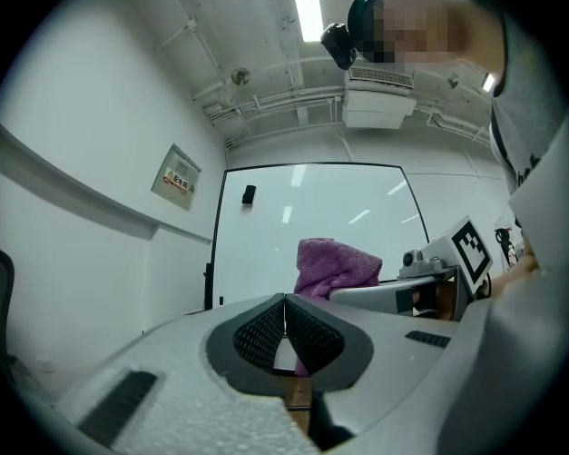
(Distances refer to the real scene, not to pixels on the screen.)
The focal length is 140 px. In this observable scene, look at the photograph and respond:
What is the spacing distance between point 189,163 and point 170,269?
112.3cm

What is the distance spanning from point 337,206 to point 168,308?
1.544m

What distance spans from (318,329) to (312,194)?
70.1cm

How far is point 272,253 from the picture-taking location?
0.624 meters

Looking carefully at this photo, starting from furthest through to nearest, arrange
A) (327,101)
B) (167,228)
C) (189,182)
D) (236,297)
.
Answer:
1. (327,101)
2. (189,182)
3. (167,228)
4. (236,297)

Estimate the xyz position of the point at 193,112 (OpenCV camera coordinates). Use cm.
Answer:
(-111.2, -141.8, 119.8)

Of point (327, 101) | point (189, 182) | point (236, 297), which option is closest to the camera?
point (236, 297)

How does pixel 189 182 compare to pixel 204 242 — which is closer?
pixel 189 182

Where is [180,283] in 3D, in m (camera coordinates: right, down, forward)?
(-0.985, 0.539, 1.069)

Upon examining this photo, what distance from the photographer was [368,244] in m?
0.612

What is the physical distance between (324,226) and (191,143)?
1659 mm

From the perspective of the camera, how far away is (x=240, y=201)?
723 mm

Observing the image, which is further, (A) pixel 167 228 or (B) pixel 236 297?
(A) pixel 167 228

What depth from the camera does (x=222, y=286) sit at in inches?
22.93

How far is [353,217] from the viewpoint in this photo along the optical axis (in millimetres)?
663

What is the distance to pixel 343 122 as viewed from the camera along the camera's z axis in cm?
163.3

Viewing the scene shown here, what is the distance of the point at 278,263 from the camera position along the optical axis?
608 mm

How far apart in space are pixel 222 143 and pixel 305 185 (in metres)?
1.902

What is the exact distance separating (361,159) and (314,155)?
2.057ft

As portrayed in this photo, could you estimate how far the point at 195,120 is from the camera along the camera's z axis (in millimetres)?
1255

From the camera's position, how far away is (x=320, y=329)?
0.066 meters

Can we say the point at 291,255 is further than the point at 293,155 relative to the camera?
No

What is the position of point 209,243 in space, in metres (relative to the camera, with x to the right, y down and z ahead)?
(-0.912, 0.201, 1.543)
